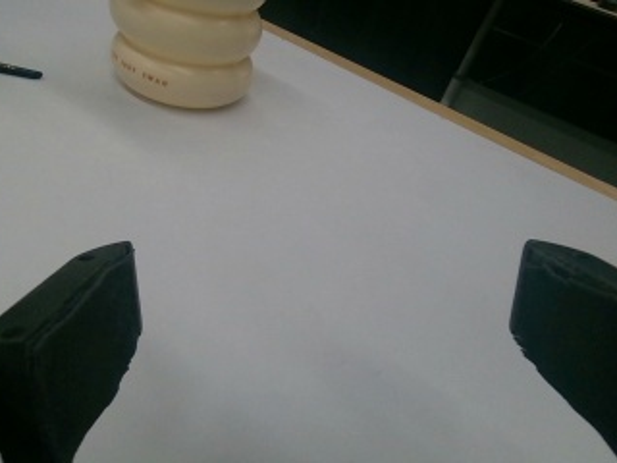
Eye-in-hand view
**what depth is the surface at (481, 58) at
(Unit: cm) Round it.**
156 centimetres

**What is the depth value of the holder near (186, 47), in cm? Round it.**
26 centimetres

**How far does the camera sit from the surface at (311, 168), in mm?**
283 millimetres

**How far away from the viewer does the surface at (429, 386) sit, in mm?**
178 millimetres

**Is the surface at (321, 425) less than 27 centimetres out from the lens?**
Yes

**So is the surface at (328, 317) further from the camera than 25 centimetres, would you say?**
No

